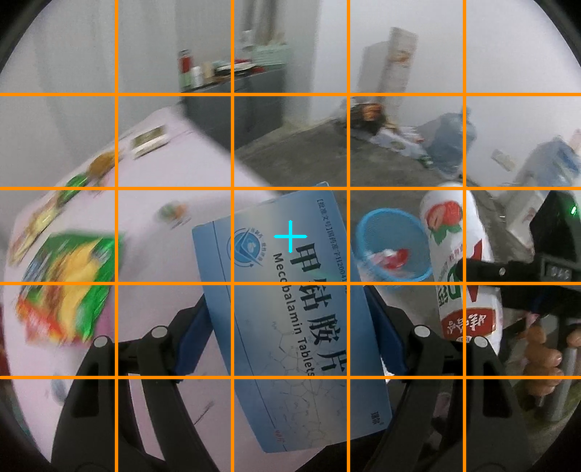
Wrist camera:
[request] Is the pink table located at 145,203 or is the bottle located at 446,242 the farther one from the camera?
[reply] the pink table
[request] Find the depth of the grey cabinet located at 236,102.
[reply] 93.1 centimetres
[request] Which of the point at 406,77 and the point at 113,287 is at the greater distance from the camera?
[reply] the point at 406,77
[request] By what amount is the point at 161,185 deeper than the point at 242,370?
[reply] 20.8 centimetres
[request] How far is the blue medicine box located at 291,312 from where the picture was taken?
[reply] 8.9 centimetres
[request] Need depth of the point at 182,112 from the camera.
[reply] 88.9 centimetres
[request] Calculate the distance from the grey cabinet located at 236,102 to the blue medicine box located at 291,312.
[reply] 110.7 centimetres
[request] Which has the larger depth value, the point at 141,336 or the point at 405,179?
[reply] the point at 405,179
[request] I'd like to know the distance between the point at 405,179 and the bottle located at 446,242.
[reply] 109.6 centimetres
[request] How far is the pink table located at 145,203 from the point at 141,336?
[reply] 18.6 centimetres
